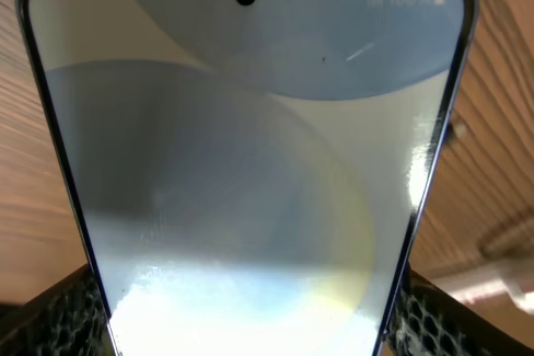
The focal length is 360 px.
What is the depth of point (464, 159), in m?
0.230
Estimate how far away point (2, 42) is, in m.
0.122
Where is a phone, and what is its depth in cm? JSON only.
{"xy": [247, 81], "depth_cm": 6.3}
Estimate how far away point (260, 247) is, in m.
0.080
